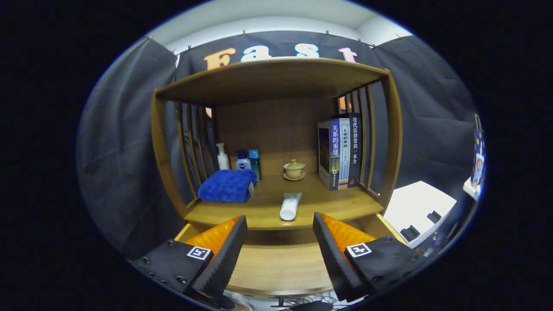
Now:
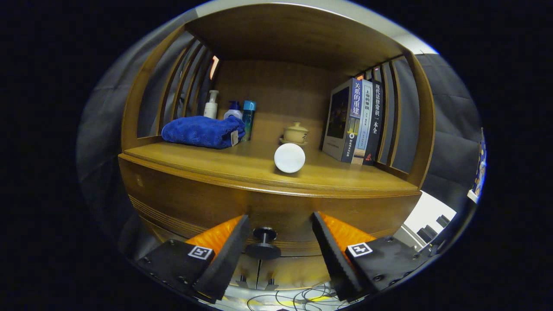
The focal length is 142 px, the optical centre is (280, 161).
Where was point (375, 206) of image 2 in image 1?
hidden
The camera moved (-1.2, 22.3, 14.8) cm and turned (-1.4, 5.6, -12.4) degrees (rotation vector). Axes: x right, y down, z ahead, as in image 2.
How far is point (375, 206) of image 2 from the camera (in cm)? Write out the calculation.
In image 1: hidden, so can't triangulate
Depth ~ 15.0 cm
